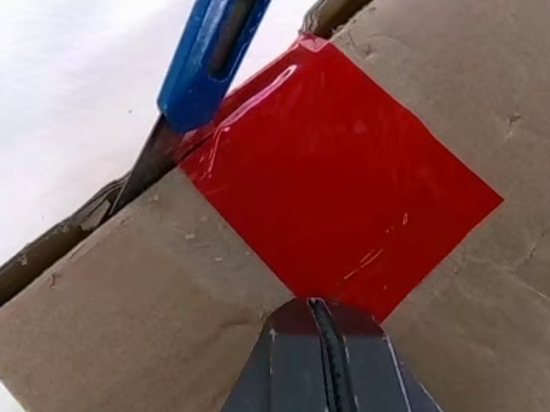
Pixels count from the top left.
Could you tell me the width of the red tape? Measure in cm. Round it. Use a full sentence. Answer: In reality, the red tape is 5 cm wide.
